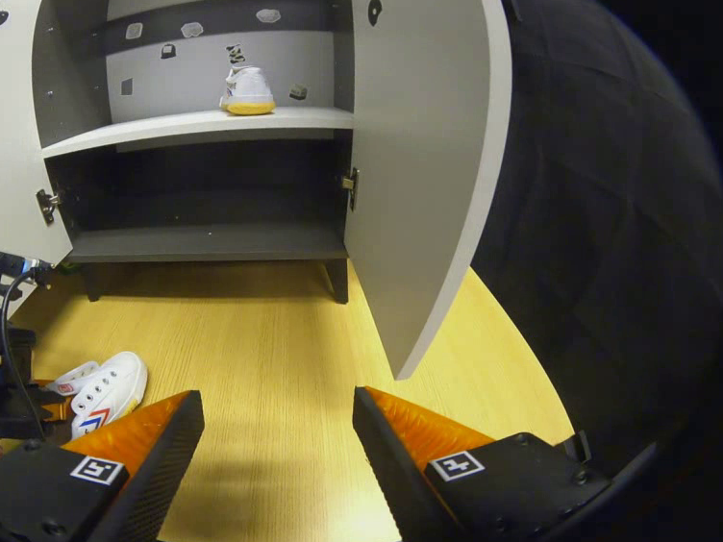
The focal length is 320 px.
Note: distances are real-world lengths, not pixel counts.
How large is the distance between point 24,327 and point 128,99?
0.586 m

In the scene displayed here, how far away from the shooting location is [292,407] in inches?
13.23

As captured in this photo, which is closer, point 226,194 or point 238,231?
point 238,231

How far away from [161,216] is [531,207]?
3.210ft

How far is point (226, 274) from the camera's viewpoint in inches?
20.94

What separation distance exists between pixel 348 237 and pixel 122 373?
35.3 cm

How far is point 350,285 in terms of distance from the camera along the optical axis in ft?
1.833

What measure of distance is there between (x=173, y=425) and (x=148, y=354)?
347mm

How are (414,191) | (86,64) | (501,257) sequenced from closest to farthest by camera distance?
(414,191) < (86,64) < (501,257)

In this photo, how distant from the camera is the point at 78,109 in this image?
0.951ft

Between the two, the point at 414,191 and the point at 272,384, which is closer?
the point at 414,191

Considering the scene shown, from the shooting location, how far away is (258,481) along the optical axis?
0.242m

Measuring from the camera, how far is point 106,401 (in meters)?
0.211

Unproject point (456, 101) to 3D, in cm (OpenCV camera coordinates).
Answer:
(5.9, -9.9, 13.7)

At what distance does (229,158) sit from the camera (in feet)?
1.828

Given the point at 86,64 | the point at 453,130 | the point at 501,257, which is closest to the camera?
the point at 453,130

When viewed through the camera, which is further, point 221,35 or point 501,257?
point 501,257

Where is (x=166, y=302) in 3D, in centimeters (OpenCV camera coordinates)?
(-32.5, 6.4, 44.1)

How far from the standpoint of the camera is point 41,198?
9.22 inches

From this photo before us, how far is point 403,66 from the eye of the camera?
0.596 ft

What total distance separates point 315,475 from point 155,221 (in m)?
0.504

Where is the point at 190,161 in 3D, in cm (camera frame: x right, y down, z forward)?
(-34.8, -26.7, 53.7)

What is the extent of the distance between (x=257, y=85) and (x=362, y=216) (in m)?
0.235
